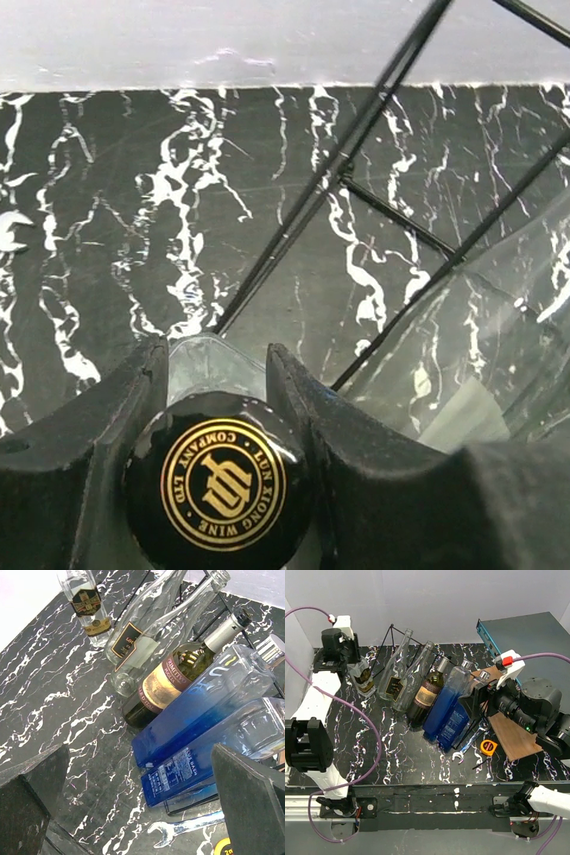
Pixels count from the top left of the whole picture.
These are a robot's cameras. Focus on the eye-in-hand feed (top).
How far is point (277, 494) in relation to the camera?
8.4 centimetres

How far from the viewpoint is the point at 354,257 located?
410mm

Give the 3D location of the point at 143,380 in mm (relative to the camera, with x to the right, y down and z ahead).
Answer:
(-30, 20, 107)

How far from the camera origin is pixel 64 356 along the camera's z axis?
0.354 metres

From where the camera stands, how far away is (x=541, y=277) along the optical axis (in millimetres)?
235

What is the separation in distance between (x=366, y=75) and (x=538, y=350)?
0.299 metres

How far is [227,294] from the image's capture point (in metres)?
0.387

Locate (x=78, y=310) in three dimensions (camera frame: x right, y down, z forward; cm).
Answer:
(-15.3, 1.9, 36.5)

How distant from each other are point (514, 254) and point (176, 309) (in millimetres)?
229

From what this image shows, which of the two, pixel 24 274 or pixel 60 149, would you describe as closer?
pixel 24 274

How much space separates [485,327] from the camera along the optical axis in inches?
9.61

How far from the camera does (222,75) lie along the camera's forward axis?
423 mm

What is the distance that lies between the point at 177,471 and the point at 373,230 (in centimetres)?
35.5

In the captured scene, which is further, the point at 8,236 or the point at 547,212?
the point at 8,236

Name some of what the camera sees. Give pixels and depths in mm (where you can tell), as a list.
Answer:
- clear bottle (550, 295)
- wine rack (348, 154): 428 mm

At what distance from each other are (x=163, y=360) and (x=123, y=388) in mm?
35

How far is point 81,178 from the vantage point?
15.50 inches
